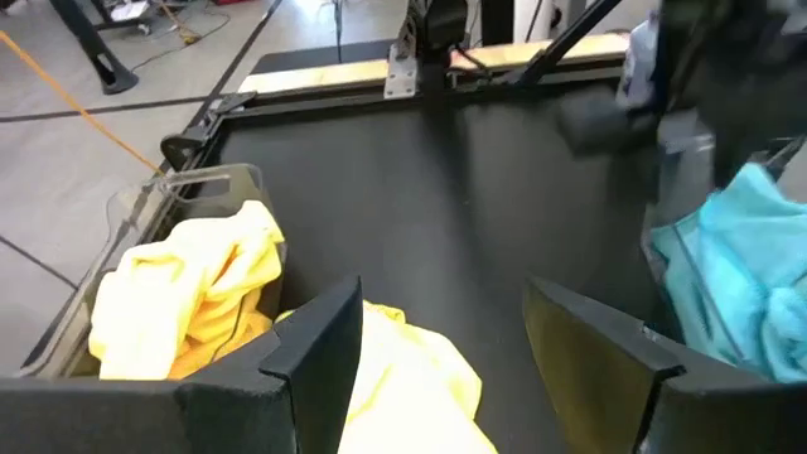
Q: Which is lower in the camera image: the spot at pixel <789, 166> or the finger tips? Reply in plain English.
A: In the camera image, the finger tips appear lower than the spot at pixel <789, 166>.
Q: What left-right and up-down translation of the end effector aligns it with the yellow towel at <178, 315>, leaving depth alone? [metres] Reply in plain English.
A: The end effector points straight at the yellow towel at <178, 315> after shifting 0.19 m to the left and 0.12 m down.
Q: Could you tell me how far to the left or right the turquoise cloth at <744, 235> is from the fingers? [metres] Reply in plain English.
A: The left/right gap between the gripper fingers and the turquoise cloth at <744, 235> measures 0.24 m to the right.
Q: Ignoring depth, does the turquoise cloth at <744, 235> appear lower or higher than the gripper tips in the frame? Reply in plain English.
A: The turquoise cloth at <744, 235> is higher in the frame.
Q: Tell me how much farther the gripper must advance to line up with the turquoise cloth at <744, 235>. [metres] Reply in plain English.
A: The forward offset of the turquoise cloth at <744, 235> from the gripper's fingertips along the gripper's pointing direction is 0.18 m.
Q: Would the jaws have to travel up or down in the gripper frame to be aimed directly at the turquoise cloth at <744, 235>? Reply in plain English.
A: For pointing at the turquoise cloth at <744, 235>, the required vertical shift in the end effector's frame is down.
